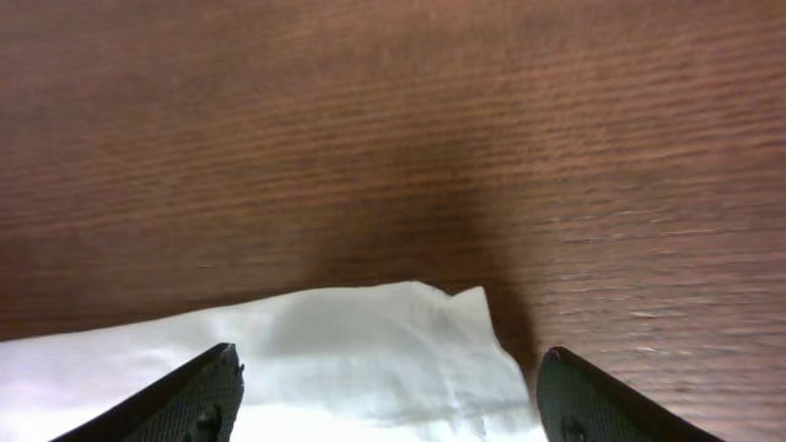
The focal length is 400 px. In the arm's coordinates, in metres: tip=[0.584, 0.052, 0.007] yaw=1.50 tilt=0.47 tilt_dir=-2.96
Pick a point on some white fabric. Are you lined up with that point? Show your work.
White fabric: pixel (377, 362)
Going straight down, the gripper lands at: (396, 345)
Offset right in the picture ≈ -0.005 m
Offset up in the picture ≈ -0.005 m
Picture right, in the arm's axes = (cos(yaw), sin(yaw)) = (cos(1.50), sin(1.50)) = (0.071, 0.997)
Picture up, in the arm's axes = (-sin(yaw), cos(yaw)) = (-0.997, 0.071)
Move = offset right × picture right + offset up × picture up = -0.005 × (0.071, 0.997) + (-0.005) × (-0.997, 0.071) = (0.005, -0.005) m
Goal = tip + move = (0.584, 0.052) + (0.005, -0.005) = (0.589, 0.047) m
Distance to move = √(0.005² + (-0.005)²) = 0.007 m
Lined up (within 0.02 m)? 0.007 < 0.02, so yes
